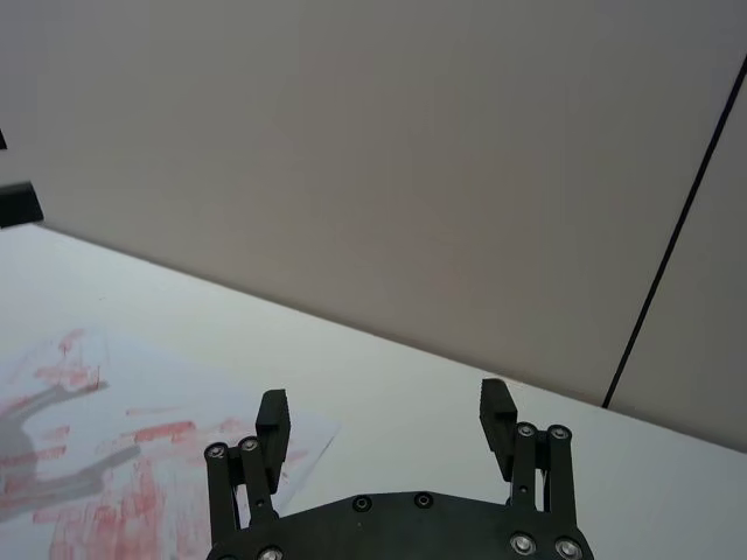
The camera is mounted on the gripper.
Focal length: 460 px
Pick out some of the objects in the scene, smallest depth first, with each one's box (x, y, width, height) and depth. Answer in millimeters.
1. black plastic part: [208, 492, 386, 68], 88 mm
2. black plastic part: [256, 390, 35, 104], 141 mm
3. white paper sheet: [0, 329, 337, 231], 322 mm

